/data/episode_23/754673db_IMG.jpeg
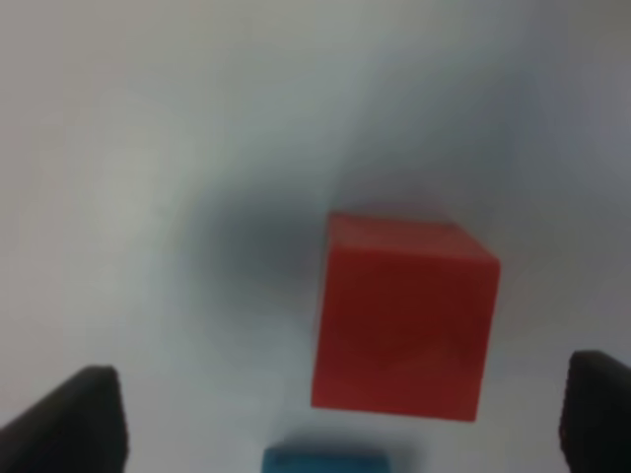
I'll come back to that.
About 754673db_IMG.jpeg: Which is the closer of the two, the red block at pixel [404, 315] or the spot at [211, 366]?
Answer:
the red block at pixel [404, 315]
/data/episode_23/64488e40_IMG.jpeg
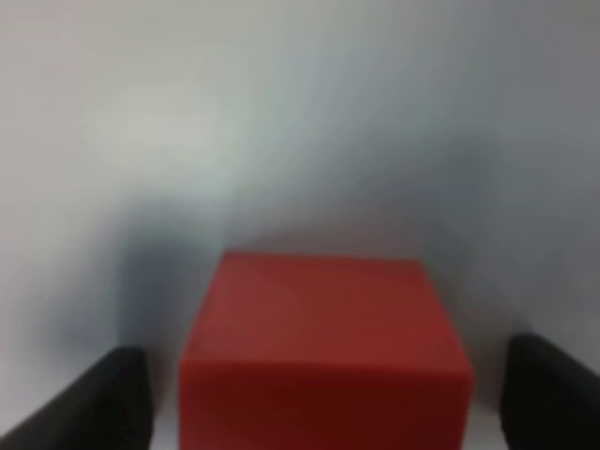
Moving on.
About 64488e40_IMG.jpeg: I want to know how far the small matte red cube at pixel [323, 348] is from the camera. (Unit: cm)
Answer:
8.3cm
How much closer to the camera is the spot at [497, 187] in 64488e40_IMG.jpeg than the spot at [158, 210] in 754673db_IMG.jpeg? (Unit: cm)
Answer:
5.6cm
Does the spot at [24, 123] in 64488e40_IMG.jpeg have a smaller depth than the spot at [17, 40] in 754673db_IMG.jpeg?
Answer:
yes
